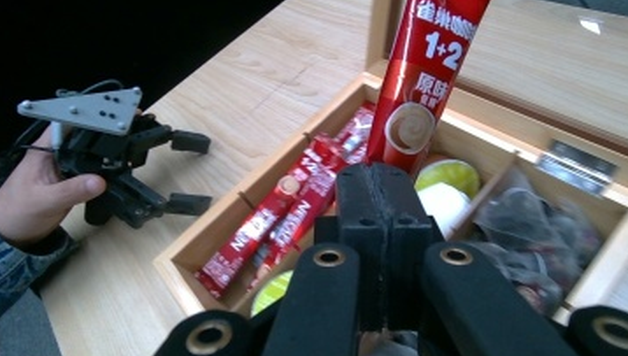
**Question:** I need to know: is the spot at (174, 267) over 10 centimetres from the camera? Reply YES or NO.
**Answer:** YES

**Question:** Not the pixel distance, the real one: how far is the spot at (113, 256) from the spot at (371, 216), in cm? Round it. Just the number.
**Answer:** 39

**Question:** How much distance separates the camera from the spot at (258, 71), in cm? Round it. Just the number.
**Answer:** 51

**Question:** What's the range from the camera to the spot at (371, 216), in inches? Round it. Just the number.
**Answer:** 3

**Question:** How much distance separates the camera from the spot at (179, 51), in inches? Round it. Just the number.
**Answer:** 44

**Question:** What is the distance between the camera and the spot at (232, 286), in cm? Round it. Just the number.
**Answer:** 30

